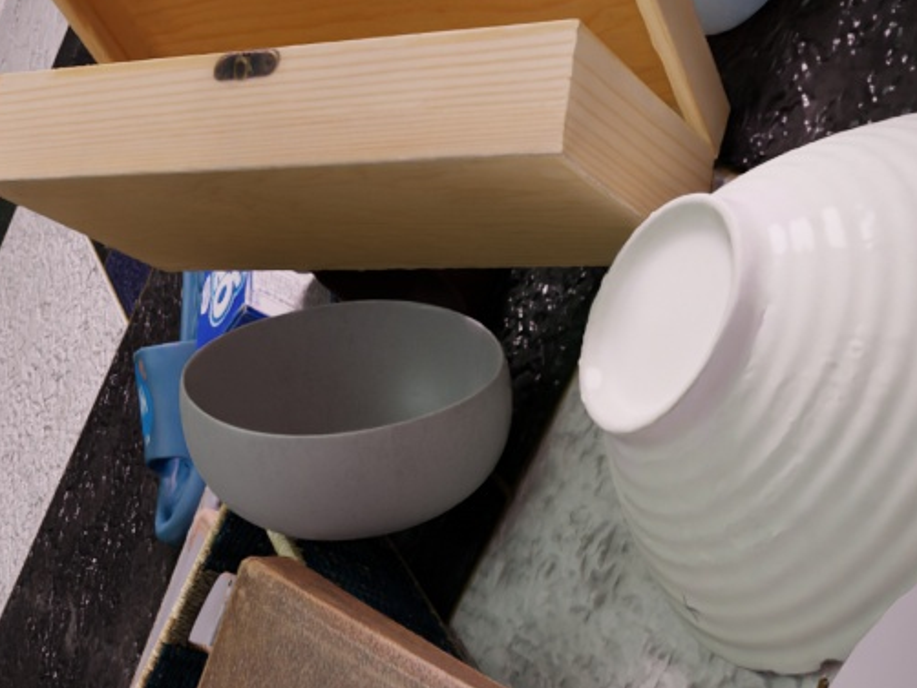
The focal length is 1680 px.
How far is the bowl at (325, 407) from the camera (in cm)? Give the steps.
Edges: (180, 420), (511, 420)
Real span ≈ 13.4 cm
Apparent span = 511 - 180 = 331 px
Depth = focal length · real span / apparent span = 1680 · 13.4 / 331 = 68.0 cm
